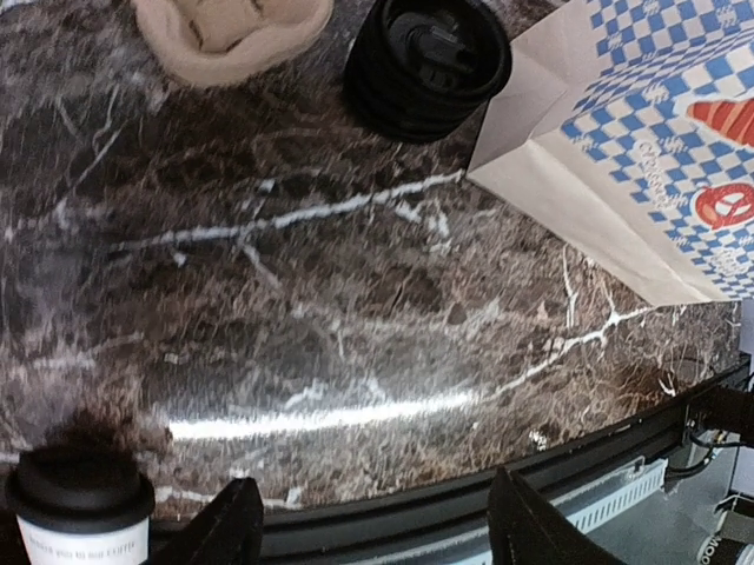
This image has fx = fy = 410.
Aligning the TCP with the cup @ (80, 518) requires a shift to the left.
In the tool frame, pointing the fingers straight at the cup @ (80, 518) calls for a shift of 5.4 inches to the left and 2.7 inches down.
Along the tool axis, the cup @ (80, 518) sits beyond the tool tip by 0.6 inches.
